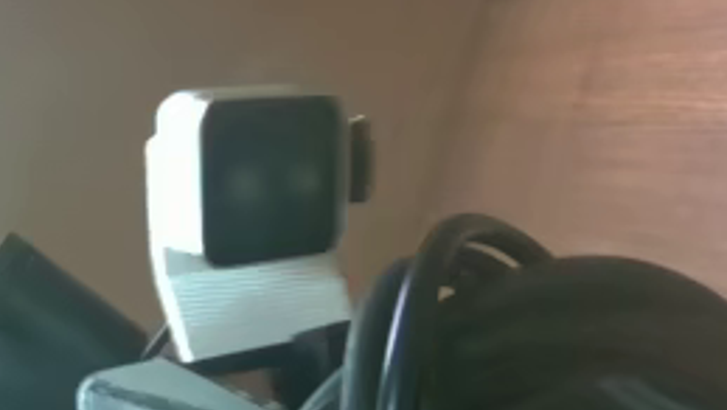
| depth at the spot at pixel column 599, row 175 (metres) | 0.603 |
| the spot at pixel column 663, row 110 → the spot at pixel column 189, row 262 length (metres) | 0.402 |
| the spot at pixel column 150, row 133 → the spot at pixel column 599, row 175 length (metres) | 0.431 |
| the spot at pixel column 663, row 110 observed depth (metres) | 0.557 |
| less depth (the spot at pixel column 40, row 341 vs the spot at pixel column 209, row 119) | spot at pixel column 209, row 119 |
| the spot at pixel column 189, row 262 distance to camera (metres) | 0.220 |
